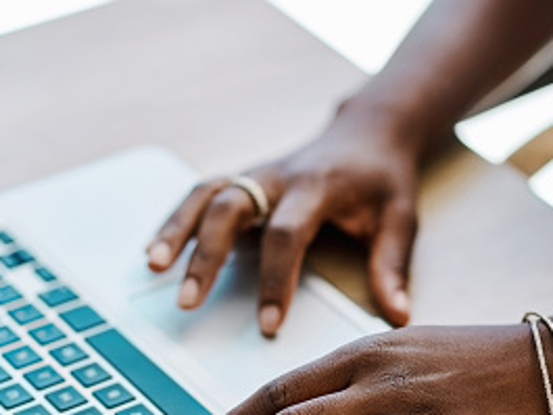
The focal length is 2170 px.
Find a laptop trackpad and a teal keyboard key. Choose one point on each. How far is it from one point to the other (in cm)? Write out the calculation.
Laptop trackpad: at (241, 332), depth ~ 111.4 cm
Teal keyboard key: at (153, 382), depth ~ 106.1 cm
Offset across the image ~ 4.9 cm
Depth offset = 111.4 - 106.1 = 5.3 cm
Total distance = sqrt(offset across the image**2 + depth offset**2) = sqrt(4.9**2 + 5.3**2) = 7.2 cm
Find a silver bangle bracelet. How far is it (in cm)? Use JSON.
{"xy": [547, 386], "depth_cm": 101.9}
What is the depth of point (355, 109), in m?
1.247
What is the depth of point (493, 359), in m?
1.023
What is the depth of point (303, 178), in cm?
119.1
